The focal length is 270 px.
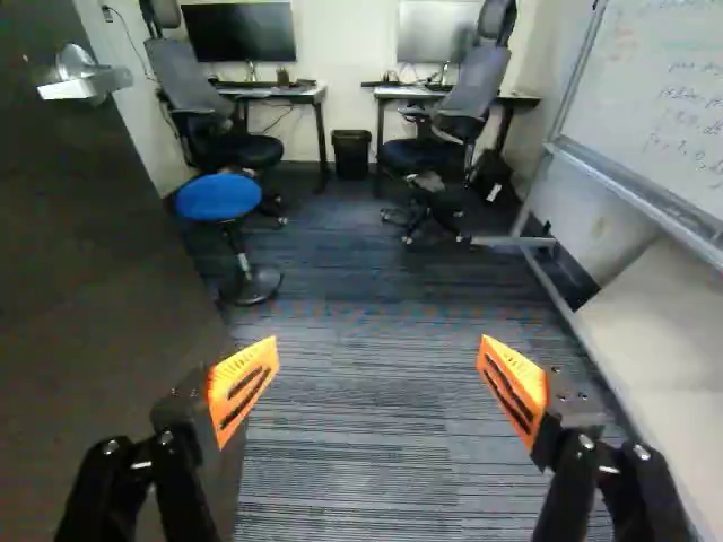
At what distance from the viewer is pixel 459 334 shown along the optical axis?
1.270 m

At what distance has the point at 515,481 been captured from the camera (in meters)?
0.844

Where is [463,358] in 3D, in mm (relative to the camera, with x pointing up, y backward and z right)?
(-336, -1178, 401)

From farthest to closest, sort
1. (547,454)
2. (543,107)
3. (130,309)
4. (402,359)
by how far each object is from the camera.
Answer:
(543,107), (402,359), (130,309), (547,454)

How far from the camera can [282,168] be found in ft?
9.292

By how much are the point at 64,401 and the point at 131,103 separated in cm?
237.1

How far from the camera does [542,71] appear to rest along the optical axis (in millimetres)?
1963

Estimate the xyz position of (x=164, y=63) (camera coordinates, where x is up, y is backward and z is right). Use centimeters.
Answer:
(119.7, -143.9, -114.0)

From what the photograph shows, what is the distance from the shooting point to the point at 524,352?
1.200m

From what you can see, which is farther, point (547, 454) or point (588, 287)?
point (588, 287)

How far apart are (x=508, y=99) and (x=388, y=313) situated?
1.872 metres

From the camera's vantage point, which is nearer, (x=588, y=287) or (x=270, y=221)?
(x=588, y=287)

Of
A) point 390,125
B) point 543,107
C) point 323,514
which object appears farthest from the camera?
point 390,125

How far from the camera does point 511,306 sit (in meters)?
1.414

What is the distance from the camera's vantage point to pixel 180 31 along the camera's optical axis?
2010mm

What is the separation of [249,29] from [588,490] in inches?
117.40

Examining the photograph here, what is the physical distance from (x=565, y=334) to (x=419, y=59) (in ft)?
7.378

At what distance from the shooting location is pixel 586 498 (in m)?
0.083

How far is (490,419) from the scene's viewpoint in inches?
38.87

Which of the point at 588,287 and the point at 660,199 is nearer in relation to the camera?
the point at 660,199

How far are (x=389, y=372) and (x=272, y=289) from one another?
716mm

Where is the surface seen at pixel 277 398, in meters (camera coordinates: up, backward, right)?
(-0.445, -1.027, -0.362)

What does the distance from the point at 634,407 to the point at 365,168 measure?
8.222 feet
